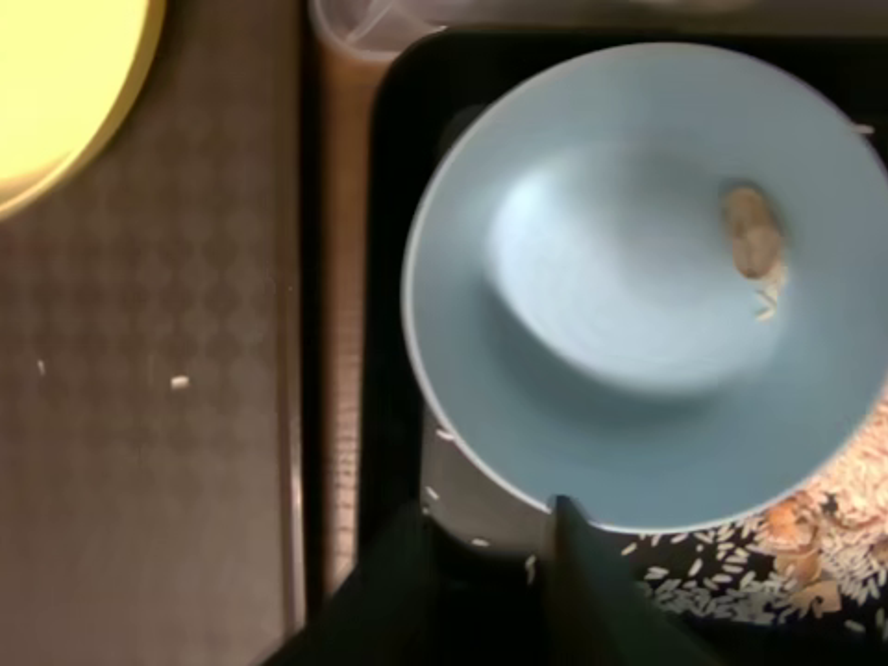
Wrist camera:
If the frame stays fixed, which way must the picture move to put the yellow plate at (x=19, y=73) in the centre, right or left?
Answer:
right
If the camera were level and pointing due north, would the light-blue bowl at (x=635, y=400) be toward the east or west?
Answer:
east
Of the two upright gridlines in a rule-of-thirds overlay, which one, right or left, is more distant from the yellow plate at (x=19, y=73)?
Answer:
right
